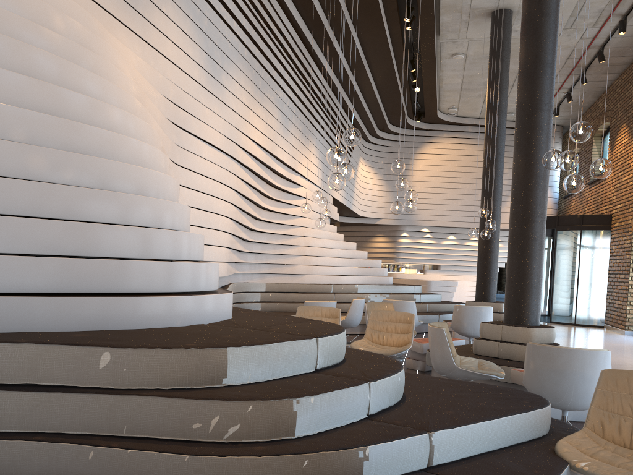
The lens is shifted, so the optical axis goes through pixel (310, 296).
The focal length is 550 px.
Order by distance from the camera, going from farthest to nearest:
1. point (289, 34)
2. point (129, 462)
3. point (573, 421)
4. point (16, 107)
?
point (289, 34) > point (573, 421) > point (16, 107) > point (129, 462)

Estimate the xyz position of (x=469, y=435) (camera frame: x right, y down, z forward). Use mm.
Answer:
(751, 656, 2569)

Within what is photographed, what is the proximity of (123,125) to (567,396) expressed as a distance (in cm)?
348

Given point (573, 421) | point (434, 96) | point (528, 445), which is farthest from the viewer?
point (434, 96)

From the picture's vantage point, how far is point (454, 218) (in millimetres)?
17954

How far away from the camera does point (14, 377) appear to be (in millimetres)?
2181

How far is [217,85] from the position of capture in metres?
5.99

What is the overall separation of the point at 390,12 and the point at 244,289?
5.73 metres

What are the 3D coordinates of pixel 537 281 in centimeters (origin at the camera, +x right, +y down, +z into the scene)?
(242, -16, 581)

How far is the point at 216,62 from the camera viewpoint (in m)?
5.94

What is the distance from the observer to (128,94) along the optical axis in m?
3.53

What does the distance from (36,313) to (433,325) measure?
345cm

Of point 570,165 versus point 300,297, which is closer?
point 570,165

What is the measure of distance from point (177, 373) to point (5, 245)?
41.7 inches

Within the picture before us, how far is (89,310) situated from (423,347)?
4.76 meters

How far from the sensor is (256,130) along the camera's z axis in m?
7.29

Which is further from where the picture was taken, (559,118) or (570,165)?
(559,118)

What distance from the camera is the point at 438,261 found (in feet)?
62.6

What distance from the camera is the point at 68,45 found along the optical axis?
124 inches

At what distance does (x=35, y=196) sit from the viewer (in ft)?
8.59

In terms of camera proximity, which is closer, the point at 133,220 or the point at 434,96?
the point at 133,220

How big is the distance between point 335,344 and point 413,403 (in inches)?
20.5

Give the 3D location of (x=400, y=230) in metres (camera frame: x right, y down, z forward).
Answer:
(3.02, -2.20, 18.15)
